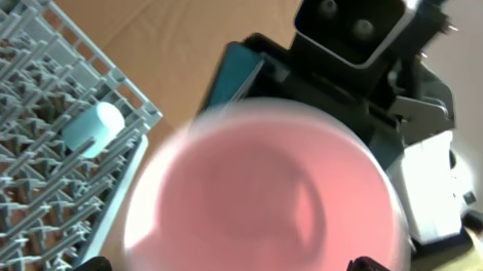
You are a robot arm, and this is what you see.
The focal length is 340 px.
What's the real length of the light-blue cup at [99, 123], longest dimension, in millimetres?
Around 104 mm long.
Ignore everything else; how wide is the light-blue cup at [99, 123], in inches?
Looks like 2.6 in.
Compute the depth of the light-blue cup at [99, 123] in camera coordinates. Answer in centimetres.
It's about 54.7 cm away.
